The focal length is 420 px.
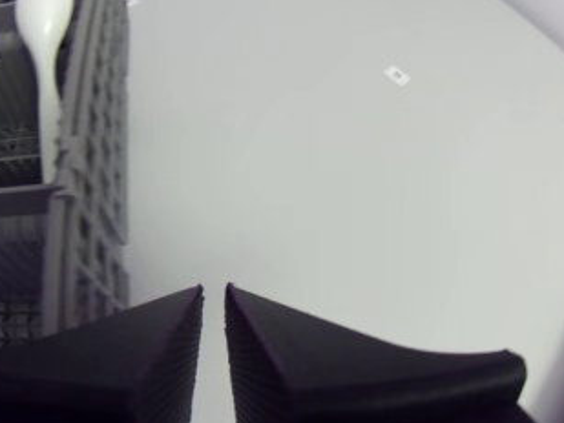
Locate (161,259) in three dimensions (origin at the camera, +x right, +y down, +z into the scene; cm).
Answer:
(-6.4, 2.6, 21.5)

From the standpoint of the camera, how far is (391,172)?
266 mm

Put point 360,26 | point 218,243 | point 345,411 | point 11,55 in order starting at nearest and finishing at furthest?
point 345,411 → point 11,55 → point 218,243 → point 360,26

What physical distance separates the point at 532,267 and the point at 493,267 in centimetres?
3.7

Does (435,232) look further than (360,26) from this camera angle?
No

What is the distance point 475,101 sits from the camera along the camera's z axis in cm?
31.5

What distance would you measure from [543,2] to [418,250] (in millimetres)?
396

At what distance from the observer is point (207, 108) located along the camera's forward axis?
26.4 cm

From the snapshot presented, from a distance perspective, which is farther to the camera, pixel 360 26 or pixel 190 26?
pixel 360 26

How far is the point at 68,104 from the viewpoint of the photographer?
11.1cm

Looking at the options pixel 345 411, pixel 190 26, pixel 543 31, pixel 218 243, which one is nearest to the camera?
pixel 345 411

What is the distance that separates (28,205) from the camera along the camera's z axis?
0.11 meters

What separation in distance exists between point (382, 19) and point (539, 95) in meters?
0.17

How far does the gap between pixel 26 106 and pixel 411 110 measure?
259 mm

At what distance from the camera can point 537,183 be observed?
288 millimetres

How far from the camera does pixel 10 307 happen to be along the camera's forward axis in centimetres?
18.1

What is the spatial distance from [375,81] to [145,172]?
18.4cm

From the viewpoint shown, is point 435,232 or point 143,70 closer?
point 435,232

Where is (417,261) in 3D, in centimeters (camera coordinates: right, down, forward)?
(8.2, 3.0, 24.0)

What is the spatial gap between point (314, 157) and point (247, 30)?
0.13 m

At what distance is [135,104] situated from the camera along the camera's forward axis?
0.843 feet

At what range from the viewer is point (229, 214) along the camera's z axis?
0.23 m

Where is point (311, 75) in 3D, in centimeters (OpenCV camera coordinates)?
(2.3, -9.9, 29.3)
